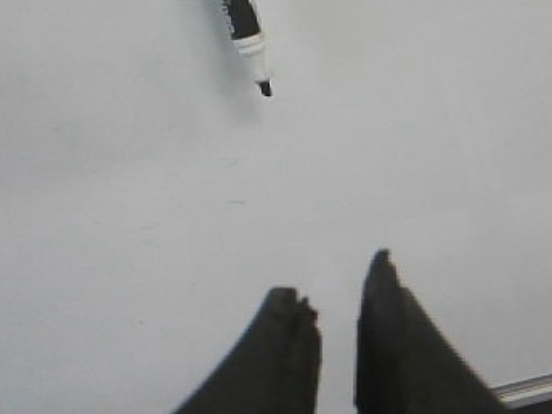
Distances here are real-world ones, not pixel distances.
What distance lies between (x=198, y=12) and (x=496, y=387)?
0.284 m

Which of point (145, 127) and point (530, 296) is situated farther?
point (530, 296)

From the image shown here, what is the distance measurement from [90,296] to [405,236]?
6.59 inches

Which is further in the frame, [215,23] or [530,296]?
[530,296]

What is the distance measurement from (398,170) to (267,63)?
0.097 meters

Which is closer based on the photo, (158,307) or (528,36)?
(528,36)

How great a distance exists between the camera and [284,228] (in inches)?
16.33

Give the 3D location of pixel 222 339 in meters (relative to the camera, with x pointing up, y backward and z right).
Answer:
(-0.072, -0.439, -0.029)

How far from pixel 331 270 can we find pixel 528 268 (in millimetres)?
115

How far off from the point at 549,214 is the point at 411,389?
36.7 cm

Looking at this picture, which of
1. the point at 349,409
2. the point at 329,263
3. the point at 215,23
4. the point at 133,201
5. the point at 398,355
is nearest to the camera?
the point at 398,355

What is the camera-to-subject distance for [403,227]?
422mm

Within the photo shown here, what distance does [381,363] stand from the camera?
0.105 meters

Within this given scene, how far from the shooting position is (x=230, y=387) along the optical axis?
92 mm

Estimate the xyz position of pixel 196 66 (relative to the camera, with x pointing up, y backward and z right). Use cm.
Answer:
(6.7, -37.5, -3.8)

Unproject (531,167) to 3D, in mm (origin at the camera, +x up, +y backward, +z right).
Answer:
(21, -415, 138)

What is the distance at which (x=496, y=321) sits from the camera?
45.5cm

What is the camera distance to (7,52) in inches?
14.36

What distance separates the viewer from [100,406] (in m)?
0.447

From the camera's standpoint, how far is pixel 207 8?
1.197ft

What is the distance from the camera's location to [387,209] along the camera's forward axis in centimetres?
41.7

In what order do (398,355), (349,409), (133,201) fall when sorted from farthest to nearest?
1. (349,409)
2. (133,201)
3. (398,355)

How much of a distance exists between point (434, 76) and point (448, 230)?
88 mm
